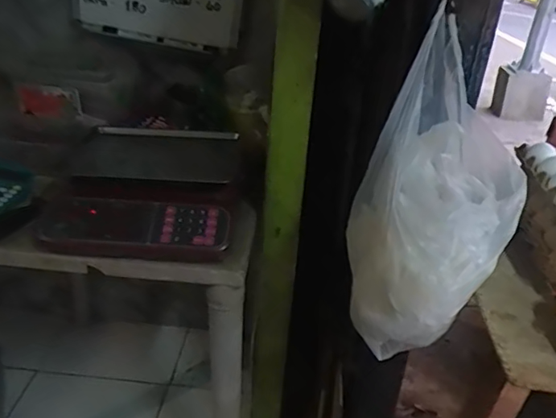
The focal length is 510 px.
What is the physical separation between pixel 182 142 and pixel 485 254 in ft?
2.18

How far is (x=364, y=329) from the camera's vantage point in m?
0.71

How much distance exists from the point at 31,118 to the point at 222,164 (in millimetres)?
498

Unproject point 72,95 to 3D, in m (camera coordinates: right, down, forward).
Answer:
(-0.462, -0.256, 1.162)

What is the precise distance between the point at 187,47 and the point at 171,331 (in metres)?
0.94

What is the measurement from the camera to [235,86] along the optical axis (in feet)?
3.92

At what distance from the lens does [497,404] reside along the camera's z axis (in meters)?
0.77

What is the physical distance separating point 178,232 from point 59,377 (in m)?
0.93

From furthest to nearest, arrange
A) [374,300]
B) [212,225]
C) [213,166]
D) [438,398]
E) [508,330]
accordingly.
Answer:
[438,398] → [213,166] → [212,225] → [374,300] → [508,330]

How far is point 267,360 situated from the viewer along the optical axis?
1172mm

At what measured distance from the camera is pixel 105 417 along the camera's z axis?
1404 mm

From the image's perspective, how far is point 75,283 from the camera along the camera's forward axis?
155.9cm

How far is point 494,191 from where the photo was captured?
2.130 ft

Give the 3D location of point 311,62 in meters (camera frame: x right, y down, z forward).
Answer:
(0.056, -0.243, 0.852)

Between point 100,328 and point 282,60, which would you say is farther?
point 100,328

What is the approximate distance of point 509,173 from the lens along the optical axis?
2.068ft

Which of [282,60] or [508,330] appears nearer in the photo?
[508,330]

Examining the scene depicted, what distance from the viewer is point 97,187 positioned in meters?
0.87

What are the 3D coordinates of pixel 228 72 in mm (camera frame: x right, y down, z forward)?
(-117, -320, 1209)

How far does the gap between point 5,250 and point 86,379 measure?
78.9 cm

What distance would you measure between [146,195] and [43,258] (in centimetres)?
19.9

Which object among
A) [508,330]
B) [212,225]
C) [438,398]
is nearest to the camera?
[508,330]

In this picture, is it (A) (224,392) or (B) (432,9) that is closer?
(B) (432,9)
